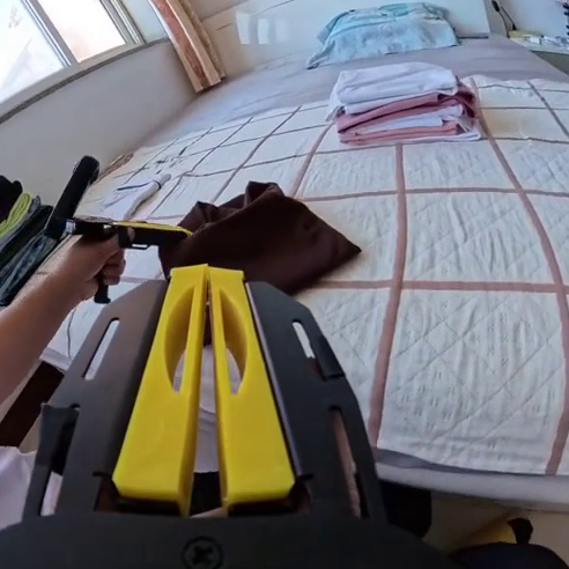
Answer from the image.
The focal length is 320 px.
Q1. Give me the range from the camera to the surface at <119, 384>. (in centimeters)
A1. 6.9 cm

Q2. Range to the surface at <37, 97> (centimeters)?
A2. 112.1 cm

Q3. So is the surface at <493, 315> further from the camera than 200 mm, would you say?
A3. yes

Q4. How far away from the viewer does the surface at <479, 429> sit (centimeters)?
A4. 25.4 cm

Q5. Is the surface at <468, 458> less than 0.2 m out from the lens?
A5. no

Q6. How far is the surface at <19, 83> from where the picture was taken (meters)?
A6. 1.141 m

